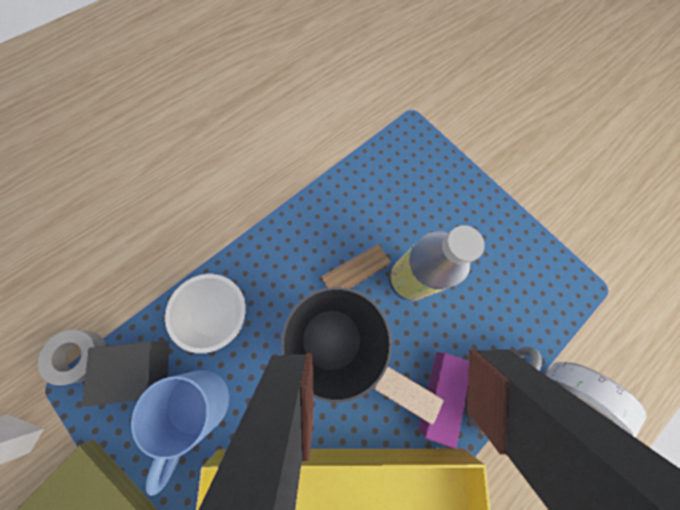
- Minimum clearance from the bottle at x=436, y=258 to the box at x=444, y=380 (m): 0.069
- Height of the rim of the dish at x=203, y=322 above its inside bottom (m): 0.025
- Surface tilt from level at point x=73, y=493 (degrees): 0
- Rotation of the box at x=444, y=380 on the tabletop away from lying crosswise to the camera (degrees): 71
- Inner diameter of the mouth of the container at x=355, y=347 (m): 0.082
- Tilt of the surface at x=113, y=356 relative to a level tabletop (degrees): 0
